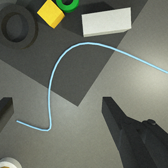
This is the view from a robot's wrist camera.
In the picture from the camera on the wrist, what's the up/down difference between the cube at (51, 13) and the gripper's direction line?
[A] up by 11cm
[B] down by 11cm
A
would 10cm of forward travel leave the gripper short of the block at (107, 22)
[A] Yes
[B] No
A
How far left or right of the fingertips is the block at (107, 22)?
[A] right by 9cm
[B] left by 9cm
A
Tell me the distance from the camera to the cube at (51, 13).
[A] 153cm
[B] 32cm
[C] 70cm
B
